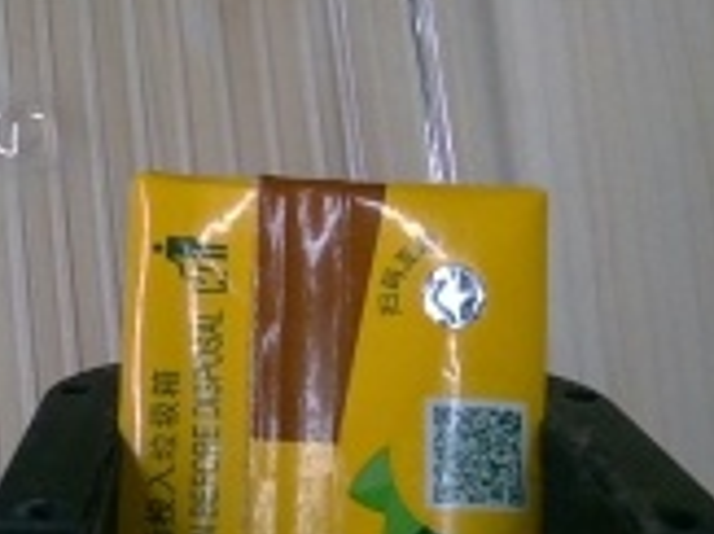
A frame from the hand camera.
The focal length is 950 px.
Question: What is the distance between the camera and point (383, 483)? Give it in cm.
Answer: 7.3

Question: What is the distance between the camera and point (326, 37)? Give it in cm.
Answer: 23.1

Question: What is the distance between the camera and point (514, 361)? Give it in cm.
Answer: 7.8

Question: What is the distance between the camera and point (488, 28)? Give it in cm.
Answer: 23.6

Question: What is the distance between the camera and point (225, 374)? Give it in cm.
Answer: 7.3

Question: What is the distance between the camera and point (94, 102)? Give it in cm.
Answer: 22.1

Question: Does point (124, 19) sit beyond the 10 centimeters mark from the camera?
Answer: Yes.

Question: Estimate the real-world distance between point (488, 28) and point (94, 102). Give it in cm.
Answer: 9.4

